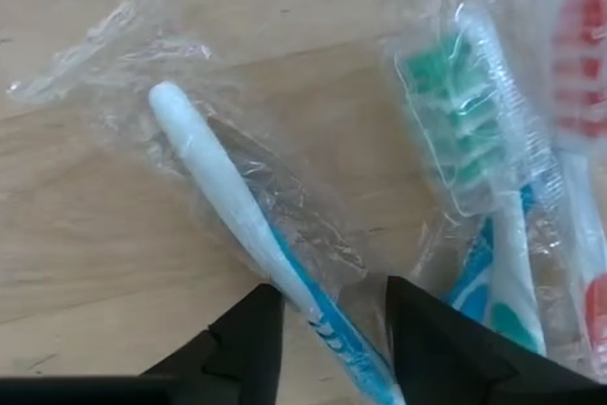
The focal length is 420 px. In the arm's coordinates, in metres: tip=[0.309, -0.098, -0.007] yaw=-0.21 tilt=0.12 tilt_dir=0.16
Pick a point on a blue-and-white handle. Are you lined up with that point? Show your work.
Blue-and-white handle: at (327, 337)
Where the gripper would land: (332, 291)
Error right in the image ~ -0.002 m
Error up in the image ~ -0.009 m
Image right, in the arm's axes = (cos(yaw), sin(yaw)) = (cos(-0.21), sin(-0.21)) = (0.978, -0.208)
Image up, in the arm's axes = (-sin(yaw), cos(yaw)) = (0.208, 0.978)
Move = error right * image right + error up * image up = -0.002 * (0.978, -0.208) + (-0.009) * (0.208, 0.978) = (-0.004, -0.008) m
New position = tip + move = (0.309, -0.098) + (-0.004, -0.008) = (0.305, -0.106) m
Distance to move = sqrt((-0.004)**2 + (-0.008)**2) = 0.009 m
Lined up (within 0.02 m)? 0.009 < 0.02, so yes
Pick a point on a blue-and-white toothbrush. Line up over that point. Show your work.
Blue-and-white toothbrush: at (245, 227)
Where the gripper would land: (332, 291)
Error right in the image ~ -0.021 m
Error up in the image ~ 0.019 m
Image right, in the arm's axes = (cos(yaw), sin(yaw)) = (cos(-0.21), sin(-0.21)) = (0.978, -0.208)
Image up, in the arm's axes = (-sin(yaw), cos(yaw)) = (0.208, 0.978)
Move = error right * image right + error up * image up = -0.021 * (0.978, -0.208) + 0.019 * (0.208, 0.978) = (-0.017, 0.023) m
New position = tip + move = (0.309, -0.098) + (-0.017, 0.023) = (0.292, -0.075) m
Distance to move = sqrt((-0.017)**2 + 0.023**2) = 0.029 m
Lined up to begin with (within 0.02 m)? 0.029 >= 0.02, so no
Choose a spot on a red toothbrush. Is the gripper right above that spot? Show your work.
Red toothbrush: at (581, 204)
Where the gripper would land: (332, 291)
Error right in the image ~ 0.069 m
Error up in the image ~ 0.022 m
Image right, in the arm's axes = (cos(yaw), sin(yaw)) = (cos(-0.21), sin(-0.21)) = (0.978, -0.208)
Image up, in the arm's axes = (-sin(yaw), cos(yaw)) = (0.208, 0.978)
Move = error right * image right + error up * image up = 0.069 * (0.978, -0.208) + 0.022 * (0.208, 0.978) = (0.072, 0.007) m
New position = tip + move = (0.309, -0.098) + (0.072, 0.007) = (0.381, -0.091) m
Distance to move = sqrt(0.072**2 + 0.007**2) = 0.072 m
Lined up (within 0.02 m)? 0.072 >= 0.02, so no
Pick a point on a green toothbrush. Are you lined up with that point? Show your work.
Green toothbrush: at (477, 111)
Where the gripper would land: (332, 291)
Error right in the image ~ 0.038 m
Error up in the image ~ 0.046 m
Image right, in the arm's axes = (cos(yaw), sin(yaw)) = (cos(-0.21), sin(-0.21)) = (0.978, -0.208)
Image up, in the arm's axes = (-sin(yaw), cos(yaw)) = (0.208, 0.978)
Move = error right * image right + error up * image up = 0.038 * (0.978, -0.208) + 0.046 * (0.208, 0.978) = (0.047, 0.037) m
New position = tip + move = (0.309, -0.098) + (0.047, 0.037) = (0.356, -0.061) m
Distance to move = sqrt(0.047**2 + 0.037**2) = 0.060 m
Lined up (within 0.02 m)? 0.060 >= 0.02, so no
